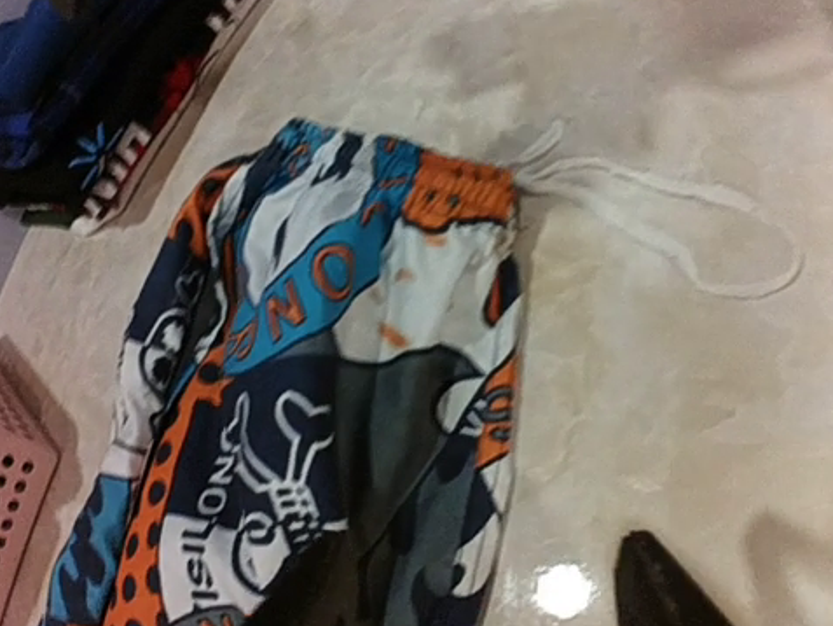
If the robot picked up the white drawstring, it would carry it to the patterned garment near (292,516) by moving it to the left in the frame.
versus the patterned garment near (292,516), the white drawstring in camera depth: farther
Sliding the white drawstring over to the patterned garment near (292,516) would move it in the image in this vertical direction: down.
